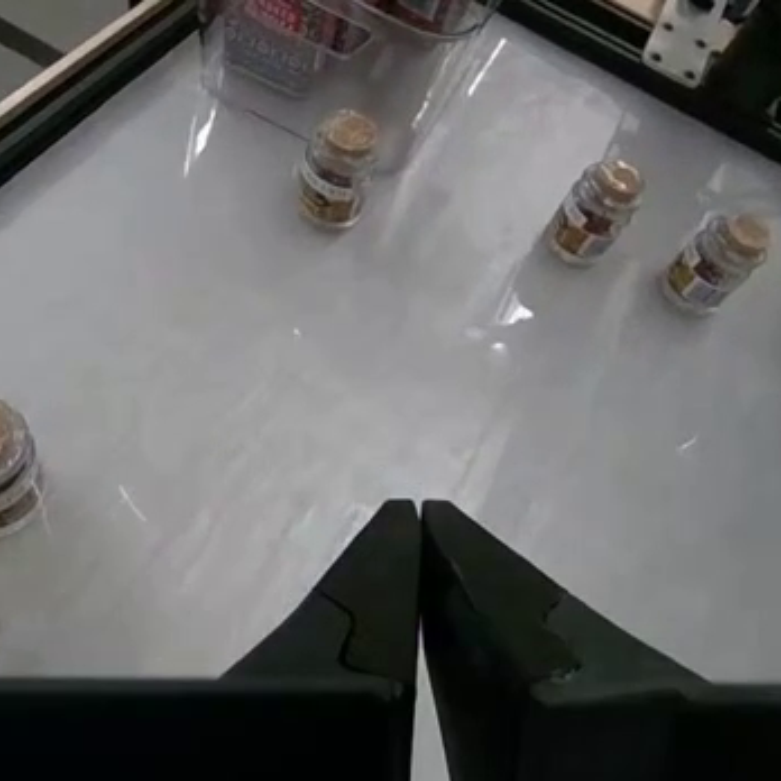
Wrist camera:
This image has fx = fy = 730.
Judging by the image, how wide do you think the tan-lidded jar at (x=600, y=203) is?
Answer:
38 mm.
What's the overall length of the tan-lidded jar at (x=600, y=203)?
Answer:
66 mm.
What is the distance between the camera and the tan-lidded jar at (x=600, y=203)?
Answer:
433 mm.
